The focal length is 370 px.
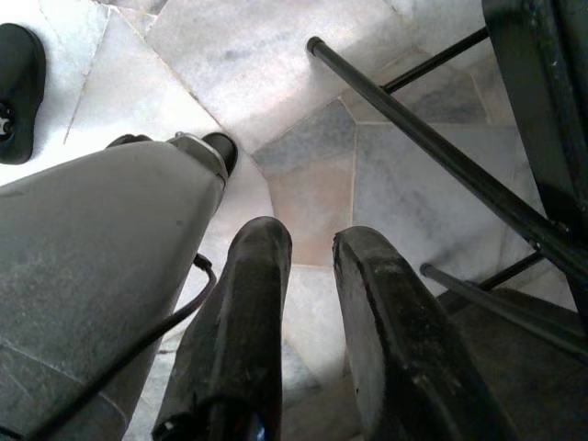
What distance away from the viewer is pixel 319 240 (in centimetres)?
66.5

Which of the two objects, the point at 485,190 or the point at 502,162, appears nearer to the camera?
the point at 485,190

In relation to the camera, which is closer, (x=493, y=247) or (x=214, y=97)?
(x=214, y=97)

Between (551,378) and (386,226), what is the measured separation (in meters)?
0.321

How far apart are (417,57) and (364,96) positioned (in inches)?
7.91

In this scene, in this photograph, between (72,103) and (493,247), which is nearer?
(72,103)

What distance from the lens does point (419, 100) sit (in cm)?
61.5

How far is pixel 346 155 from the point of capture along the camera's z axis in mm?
632

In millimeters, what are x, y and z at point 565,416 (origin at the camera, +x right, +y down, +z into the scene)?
(299, 222, 402)

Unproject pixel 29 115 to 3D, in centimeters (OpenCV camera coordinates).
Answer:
(-39.1, -14.7, 55.5)

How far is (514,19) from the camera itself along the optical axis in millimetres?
214

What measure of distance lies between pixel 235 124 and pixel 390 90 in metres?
0.253

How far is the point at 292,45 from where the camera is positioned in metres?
0.582

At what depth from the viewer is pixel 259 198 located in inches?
25.11

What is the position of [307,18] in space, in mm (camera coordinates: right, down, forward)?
(24, -302, 575)

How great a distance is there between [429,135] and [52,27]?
1.788 feet

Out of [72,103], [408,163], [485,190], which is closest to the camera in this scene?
[485,190]

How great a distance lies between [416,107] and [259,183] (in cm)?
29.3

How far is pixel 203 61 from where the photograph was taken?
57.3cm

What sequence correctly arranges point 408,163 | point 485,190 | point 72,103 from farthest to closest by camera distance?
point 408,163 > point 72,103 > point 485,190

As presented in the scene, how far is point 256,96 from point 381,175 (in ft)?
0.817

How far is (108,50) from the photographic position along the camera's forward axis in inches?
21.80

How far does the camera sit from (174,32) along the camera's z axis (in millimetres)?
558
